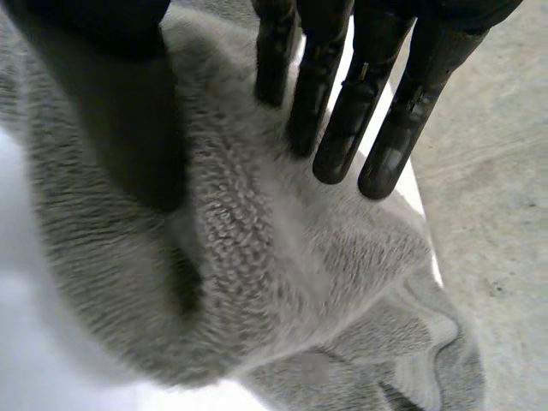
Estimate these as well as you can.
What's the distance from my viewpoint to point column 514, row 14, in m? Approx. 0.560 metres
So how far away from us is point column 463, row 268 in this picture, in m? Approx. 0.546 metres
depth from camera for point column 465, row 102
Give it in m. Approx. 0.587 metres
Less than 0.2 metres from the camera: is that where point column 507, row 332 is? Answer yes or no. No
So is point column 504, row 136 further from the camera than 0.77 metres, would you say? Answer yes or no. No
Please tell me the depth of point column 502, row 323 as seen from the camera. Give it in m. Approx. 0.501 metres
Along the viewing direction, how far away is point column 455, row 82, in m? Approx. 0.602 metres
